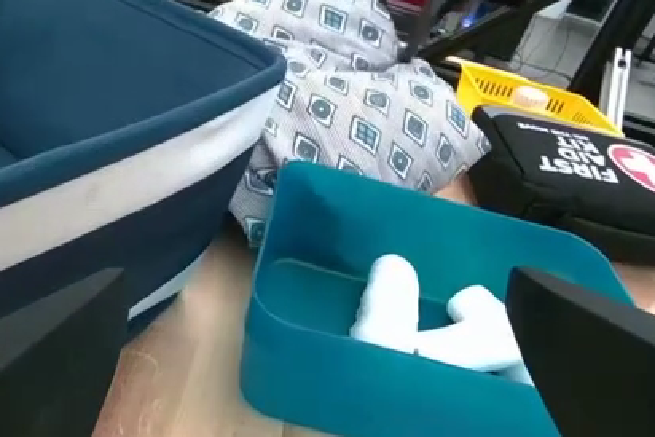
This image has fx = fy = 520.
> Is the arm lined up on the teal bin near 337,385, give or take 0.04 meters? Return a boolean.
False
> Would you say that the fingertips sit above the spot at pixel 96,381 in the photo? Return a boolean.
True.
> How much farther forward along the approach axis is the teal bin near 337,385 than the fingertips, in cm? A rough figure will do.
7 centimeters.
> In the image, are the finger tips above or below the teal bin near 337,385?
Above.
